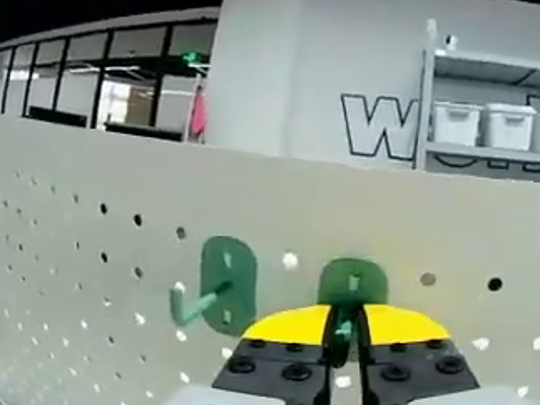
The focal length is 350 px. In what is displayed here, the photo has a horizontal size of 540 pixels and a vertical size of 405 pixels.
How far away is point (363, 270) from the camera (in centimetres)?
12.3

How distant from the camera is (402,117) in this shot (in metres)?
2.394

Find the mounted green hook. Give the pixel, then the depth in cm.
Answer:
(223, 288), 14.5 cm

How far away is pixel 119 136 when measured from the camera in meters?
0.161

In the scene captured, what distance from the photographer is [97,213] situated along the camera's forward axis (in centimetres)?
17.2

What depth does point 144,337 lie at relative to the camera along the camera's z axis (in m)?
0.170

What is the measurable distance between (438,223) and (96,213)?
0.531 ft

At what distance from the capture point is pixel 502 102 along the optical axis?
2.074 metres

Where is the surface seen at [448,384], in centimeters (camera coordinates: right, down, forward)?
(3.6, 4.2, 6.3)

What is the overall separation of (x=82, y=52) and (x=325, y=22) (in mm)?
3416

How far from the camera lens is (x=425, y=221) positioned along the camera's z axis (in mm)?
115

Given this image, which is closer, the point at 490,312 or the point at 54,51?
the point at 490,312

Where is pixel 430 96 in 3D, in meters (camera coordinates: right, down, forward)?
(0.881, -0.576, 1.743)

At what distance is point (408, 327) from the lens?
0.314ft

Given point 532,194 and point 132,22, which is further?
point 132,22

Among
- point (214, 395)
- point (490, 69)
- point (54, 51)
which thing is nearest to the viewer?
point (214, 395)

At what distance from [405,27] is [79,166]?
108.11 inches

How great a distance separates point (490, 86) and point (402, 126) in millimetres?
742
